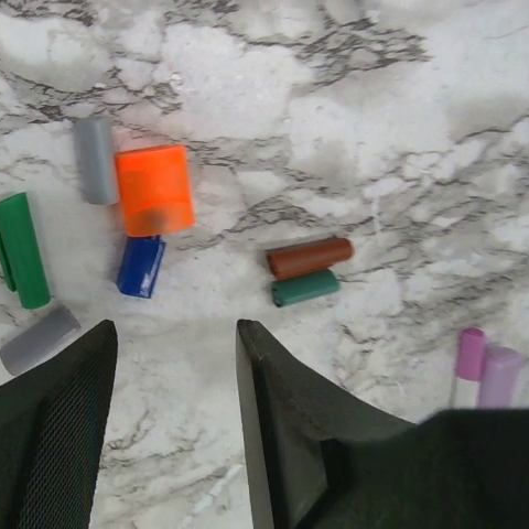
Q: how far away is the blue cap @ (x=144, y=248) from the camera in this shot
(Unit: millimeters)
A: 183 millimeters from the camera.
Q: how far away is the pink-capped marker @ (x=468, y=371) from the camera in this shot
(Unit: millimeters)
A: 284 millimeters from the camera.
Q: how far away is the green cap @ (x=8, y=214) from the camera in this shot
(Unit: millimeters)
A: 162 millimeters from the camera.
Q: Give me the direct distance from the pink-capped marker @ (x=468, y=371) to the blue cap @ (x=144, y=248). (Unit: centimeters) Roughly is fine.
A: Looks like 22 centimeters.
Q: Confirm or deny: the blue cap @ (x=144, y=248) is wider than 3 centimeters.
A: No.
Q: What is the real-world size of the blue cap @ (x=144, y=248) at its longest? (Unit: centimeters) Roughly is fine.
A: It measures roughly 2 centimeters.
